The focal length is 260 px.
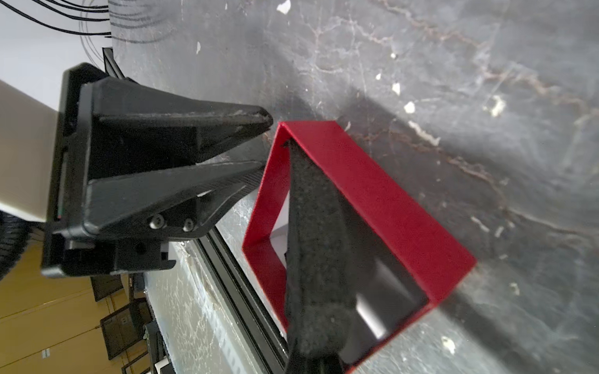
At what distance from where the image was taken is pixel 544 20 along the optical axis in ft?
0.220

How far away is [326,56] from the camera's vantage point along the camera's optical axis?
125mm

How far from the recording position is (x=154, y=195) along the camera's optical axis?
11.7cm

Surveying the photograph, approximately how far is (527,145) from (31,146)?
0.200 m

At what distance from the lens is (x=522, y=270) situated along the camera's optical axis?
0.078m

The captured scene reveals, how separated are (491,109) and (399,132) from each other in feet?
0.102

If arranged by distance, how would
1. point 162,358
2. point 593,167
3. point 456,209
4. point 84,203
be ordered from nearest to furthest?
point 593,167
point 456,209
point 84,203
point 162,358

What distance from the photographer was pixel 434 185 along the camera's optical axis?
0.095m

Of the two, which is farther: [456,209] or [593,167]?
[456,209]

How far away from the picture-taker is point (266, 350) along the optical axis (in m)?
0.221

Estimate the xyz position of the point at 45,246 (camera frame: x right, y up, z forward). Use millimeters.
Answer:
(-113, -25, 122)

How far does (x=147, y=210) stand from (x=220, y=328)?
22.6 centimetres

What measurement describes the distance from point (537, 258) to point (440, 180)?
0.115 ft

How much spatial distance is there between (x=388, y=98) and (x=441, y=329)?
0.088m

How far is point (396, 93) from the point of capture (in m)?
0.101

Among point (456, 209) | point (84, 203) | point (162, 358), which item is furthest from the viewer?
point (162, 358)

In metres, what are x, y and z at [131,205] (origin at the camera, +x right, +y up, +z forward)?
(-0.071, -0.008, 0.115)

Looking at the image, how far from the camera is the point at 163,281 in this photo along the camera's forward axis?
1.643ft

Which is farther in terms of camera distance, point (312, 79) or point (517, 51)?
point (312, 79)

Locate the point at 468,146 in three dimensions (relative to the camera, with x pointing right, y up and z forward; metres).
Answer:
(0.056, 0.012, 0.084)

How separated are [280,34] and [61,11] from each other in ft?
1.867

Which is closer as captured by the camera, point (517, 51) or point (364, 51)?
point (517, 51)

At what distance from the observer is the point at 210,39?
0.685 ft
